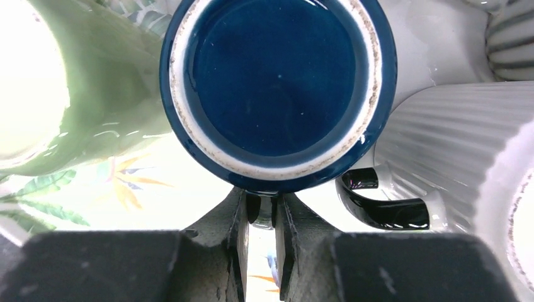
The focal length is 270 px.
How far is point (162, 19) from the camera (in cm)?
17.7
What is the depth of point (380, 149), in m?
0.172
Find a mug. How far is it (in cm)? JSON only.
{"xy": [279, 66], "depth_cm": 9.2}
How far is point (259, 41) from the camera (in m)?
0.091
